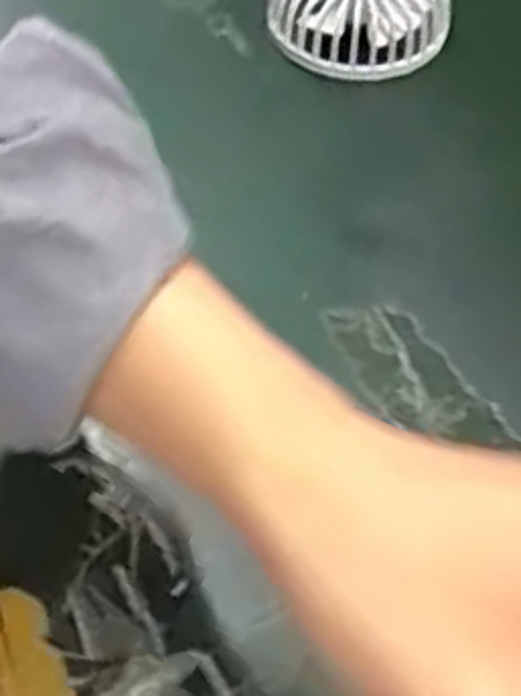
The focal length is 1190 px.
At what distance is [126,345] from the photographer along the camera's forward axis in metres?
0.296

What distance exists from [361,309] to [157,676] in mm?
175

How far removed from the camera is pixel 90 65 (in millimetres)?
335

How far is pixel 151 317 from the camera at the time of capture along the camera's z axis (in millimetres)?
294

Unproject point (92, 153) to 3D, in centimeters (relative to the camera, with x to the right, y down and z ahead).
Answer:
(-4.4, -5.1, 30.5)

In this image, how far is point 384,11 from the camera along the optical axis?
56.9 centimetres

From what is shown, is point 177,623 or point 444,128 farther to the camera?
point 444,128

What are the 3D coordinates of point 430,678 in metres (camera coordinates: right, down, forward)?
(0.035, 0.069, 0.254)

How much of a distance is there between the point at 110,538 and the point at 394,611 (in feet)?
0.584

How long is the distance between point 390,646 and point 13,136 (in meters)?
0.155

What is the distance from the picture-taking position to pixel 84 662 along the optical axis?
385 millimetres

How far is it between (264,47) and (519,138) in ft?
0.441

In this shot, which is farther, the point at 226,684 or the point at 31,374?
the point at 226,684

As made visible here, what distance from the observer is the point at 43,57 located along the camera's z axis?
32.7cm

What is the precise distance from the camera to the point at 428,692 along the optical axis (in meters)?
0.254

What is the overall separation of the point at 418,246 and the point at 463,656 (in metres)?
0.291

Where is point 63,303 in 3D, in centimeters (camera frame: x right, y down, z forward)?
(-4.9, -1.1, 29.1)

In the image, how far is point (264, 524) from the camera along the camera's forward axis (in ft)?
0.900

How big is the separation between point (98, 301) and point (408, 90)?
323 millimetres

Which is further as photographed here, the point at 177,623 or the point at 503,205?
the point at 503,205

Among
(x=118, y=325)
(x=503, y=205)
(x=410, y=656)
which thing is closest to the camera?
(x=410, y=656)

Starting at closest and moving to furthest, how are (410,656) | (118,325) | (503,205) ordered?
(410,656) → (118,325) → (503,205)

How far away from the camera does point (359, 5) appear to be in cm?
56.8
